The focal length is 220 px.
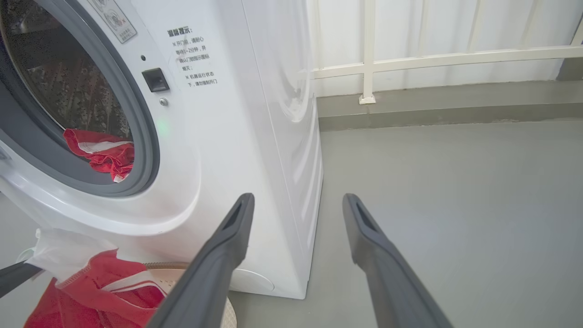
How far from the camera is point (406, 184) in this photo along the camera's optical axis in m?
0.628

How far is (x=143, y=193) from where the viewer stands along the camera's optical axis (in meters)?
0.335

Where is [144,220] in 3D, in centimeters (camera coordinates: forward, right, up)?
(37.5, -25.2, -9.8)

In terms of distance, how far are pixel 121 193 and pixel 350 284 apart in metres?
0.442

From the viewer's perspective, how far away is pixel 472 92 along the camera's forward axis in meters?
0.839

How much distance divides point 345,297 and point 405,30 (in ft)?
2.812

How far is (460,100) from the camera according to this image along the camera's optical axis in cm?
80.8

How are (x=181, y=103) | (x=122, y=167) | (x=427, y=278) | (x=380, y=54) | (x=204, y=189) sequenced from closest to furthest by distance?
1. (x=181, y=103)
2. (x=204, y=189)
3. (x=122, y=167)
4. (x=427, y=278)
5. (x=380, y=54)

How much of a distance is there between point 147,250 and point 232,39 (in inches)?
16.45

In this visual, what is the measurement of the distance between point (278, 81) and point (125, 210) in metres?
0.337

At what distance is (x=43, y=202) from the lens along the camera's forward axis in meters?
0.377

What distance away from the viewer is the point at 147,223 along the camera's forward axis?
0.373 m

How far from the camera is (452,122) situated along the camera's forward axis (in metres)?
0.802

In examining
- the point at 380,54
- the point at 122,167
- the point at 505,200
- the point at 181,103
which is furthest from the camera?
the point at 380,54

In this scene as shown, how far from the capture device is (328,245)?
1.690 ft

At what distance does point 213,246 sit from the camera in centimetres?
6.9

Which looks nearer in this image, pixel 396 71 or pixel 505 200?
pixel 505 200

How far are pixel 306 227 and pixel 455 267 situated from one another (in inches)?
12.05

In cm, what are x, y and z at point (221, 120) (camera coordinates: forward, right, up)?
(20.3, -6.4, 3.9)

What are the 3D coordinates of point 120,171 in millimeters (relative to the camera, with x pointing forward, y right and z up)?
(363, -284, -13)

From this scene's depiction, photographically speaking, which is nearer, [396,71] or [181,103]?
[181,103]

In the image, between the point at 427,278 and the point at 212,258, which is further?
the point at 427,278

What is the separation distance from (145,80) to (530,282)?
67.4cm
